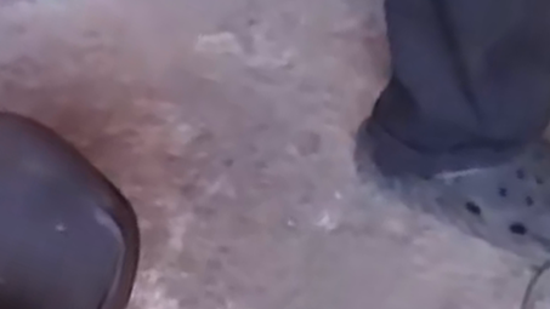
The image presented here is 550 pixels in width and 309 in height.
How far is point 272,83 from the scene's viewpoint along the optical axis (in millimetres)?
1077

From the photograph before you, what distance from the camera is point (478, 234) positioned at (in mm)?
811

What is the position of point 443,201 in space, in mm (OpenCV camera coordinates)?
(153, 43, 827)

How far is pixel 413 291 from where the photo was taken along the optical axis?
0.777 meters

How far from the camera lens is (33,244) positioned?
37.2cm

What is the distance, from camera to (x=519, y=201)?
804 mm

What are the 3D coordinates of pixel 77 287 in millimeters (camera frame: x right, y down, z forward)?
(-84, 57, 382)

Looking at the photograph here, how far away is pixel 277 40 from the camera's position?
1151 millimetres

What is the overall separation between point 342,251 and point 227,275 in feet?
0.352

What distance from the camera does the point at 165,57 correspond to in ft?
3.796

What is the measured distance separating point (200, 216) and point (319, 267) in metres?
0.148

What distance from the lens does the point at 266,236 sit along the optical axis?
0.852 meters

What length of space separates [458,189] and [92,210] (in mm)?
484

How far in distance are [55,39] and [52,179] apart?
0.861 metres

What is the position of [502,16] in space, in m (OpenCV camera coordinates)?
(0.177, -0.107, 0.720)

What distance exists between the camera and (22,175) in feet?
1.253

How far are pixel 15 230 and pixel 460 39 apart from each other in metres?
0.464
